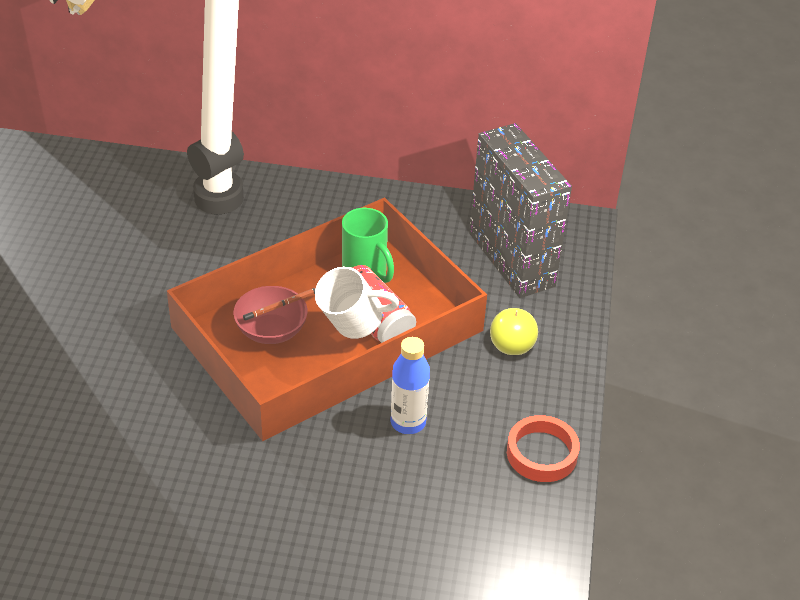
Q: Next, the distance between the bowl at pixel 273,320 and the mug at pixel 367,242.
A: 0.18 metres
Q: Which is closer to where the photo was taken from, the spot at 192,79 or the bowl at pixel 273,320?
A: the bowl at pixel 273,320
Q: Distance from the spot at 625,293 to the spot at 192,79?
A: 1.11 metres
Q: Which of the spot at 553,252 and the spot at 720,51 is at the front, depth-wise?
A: the spot at 553,252
